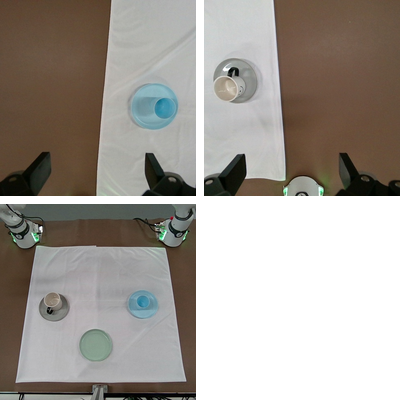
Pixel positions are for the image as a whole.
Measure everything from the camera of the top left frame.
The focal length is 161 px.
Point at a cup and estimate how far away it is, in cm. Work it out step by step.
Pixel: (164, 108)
Edges: (154, 108), (175, 108)
Apparent span = 175 - 154 = 21 px
Physical span ~ 7.4 cm
Distance from the camera = focal length * physical span / apparent span = 161 * 7.4 / 21 = 56.7 cm
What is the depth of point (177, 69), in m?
0.623
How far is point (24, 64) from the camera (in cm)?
61.5
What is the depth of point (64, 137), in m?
0.661
